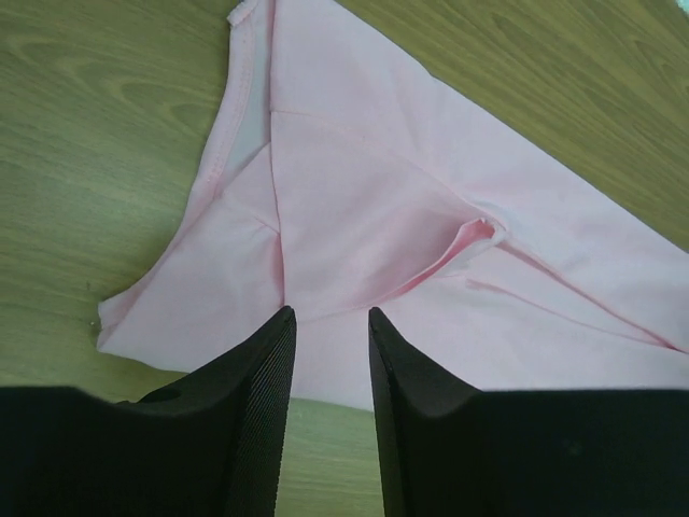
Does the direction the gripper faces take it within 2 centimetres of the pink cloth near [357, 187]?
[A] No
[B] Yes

A

